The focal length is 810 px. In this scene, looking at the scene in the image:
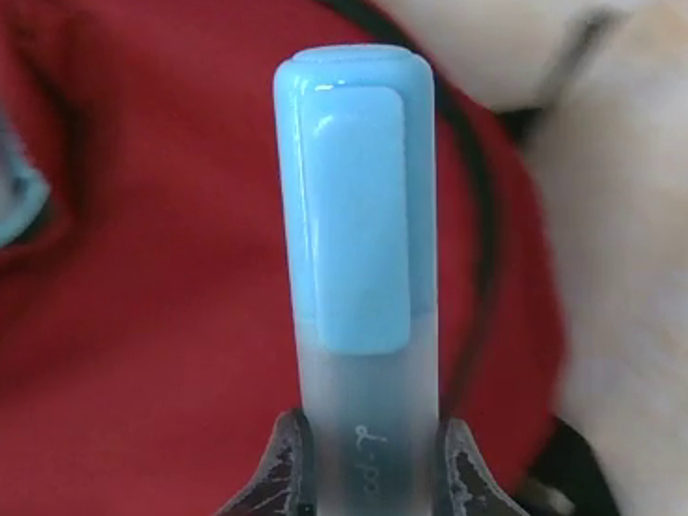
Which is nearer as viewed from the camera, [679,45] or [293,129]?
[293,129]

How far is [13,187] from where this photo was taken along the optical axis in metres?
0.323

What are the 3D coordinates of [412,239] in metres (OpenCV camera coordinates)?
(0.011, -0.003, 0.122)

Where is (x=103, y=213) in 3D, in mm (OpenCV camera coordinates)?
(-89, -16, 312)

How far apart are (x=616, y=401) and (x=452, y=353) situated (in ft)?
0.346

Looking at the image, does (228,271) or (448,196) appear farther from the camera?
(228,271)

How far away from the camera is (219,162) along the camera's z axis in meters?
0.289

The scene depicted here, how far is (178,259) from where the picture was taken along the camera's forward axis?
295 millimetres

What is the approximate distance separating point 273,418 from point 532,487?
10.3cm

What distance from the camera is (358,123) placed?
117 millimetres

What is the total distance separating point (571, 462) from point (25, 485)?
7.76 inches

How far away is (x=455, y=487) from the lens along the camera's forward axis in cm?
10.5

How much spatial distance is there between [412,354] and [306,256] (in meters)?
0.023

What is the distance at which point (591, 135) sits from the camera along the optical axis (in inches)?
12.59

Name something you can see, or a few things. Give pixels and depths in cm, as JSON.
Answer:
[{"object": "bag", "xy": [84, 319], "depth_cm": 30.2}, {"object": "light-blue highlighter", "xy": [358, 338], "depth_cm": 12.5}]

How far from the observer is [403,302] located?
123 millimetres

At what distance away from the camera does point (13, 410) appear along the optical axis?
11.70 inches
